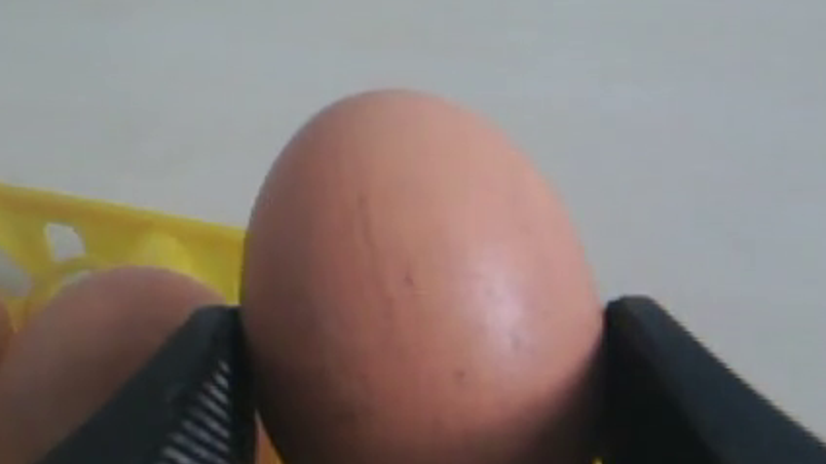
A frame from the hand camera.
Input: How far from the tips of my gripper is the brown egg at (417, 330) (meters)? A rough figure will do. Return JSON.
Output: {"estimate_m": 0.03}
